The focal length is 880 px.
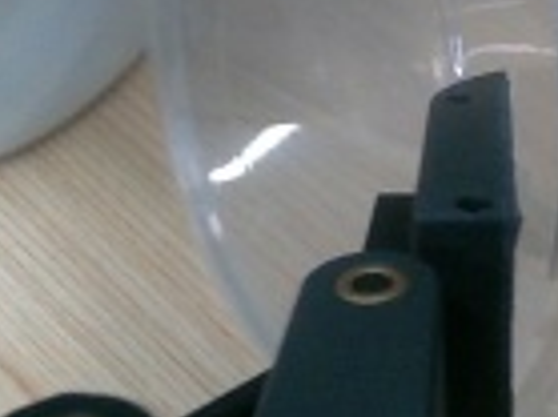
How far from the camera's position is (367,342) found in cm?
6.6

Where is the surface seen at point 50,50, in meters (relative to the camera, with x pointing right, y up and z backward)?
(-0.043, 0.031, -0.178)

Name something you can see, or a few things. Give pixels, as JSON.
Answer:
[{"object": "clear plastic bowl", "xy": [431, 10]}]

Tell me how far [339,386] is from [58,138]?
0.154 metres

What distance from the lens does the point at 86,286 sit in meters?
0.188

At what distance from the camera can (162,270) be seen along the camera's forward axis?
190mm

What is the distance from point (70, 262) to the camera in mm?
191

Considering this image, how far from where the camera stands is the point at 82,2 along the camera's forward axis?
174 millimetres

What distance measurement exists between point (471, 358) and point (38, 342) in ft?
0.400

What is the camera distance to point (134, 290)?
0.615 feet

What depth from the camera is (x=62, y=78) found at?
0.189 metres

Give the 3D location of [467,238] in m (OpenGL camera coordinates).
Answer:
(0.016, -0.003, -0.075)

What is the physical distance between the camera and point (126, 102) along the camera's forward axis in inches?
8.26

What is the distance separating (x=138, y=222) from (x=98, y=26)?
0.042 meters
